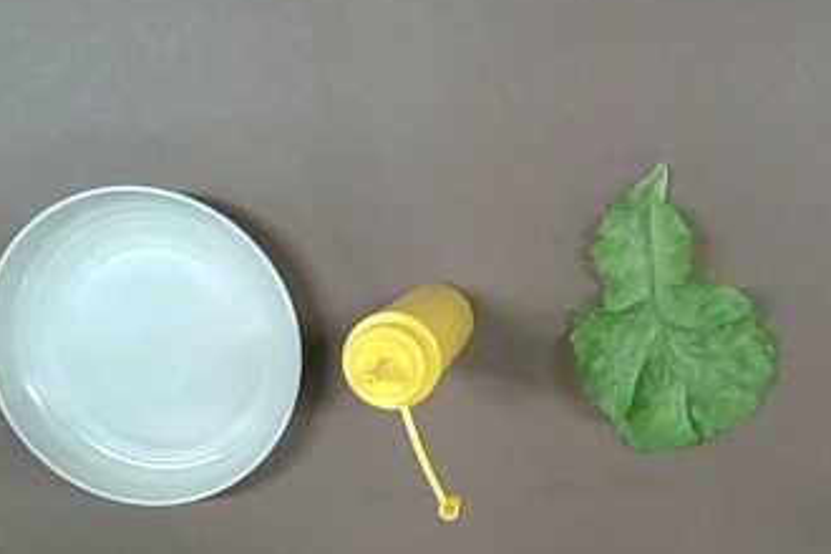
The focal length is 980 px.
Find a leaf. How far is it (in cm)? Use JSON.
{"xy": [681, 351], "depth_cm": 58.1}
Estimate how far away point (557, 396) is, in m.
0.608
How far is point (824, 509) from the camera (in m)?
0.612
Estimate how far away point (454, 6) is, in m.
0.570
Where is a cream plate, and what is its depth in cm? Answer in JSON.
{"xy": [142, 336], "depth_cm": 60.6}
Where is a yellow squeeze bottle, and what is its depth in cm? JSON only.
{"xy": [399, 348], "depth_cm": 44.9}
